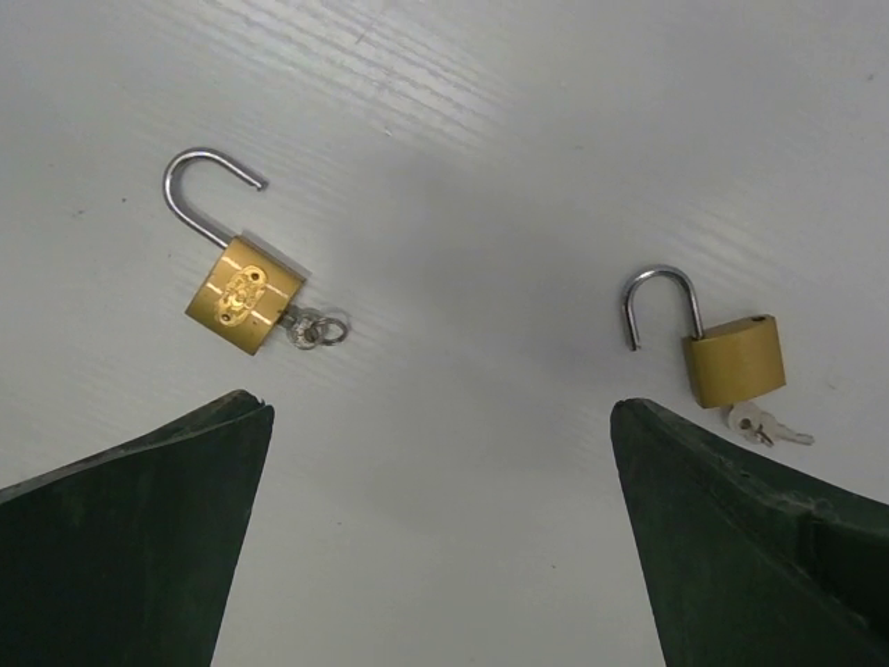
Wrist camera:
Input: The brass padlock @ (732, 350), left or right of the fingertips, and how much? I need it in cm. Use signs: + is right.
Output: 11.9
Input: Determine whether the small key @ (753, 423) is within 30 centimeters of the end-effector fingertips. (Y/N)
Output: Y
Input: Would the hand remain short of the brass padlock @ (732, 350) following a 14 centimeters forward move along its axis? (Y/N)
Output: N
